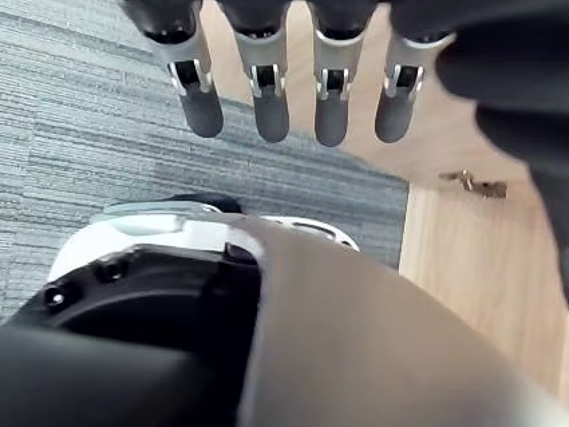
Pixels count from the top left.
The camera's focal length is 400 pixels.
3D dist the point at (82,32) to the point at (58,18): 3.3 cm
the point at (439,60) depth: 5.9 cm
the point at (549,335) depth estimate: 75.7 cm
line length the point at (249,44) to the point at (169,167): 52.7 cm
the point at (249,44) depth estimate: 12.9 cm
depth offset the point at (350,225) relative to the point at (58,18): 12.7 cm
distance between the point at (350,225) and the point at (549,335): 46.1 cm
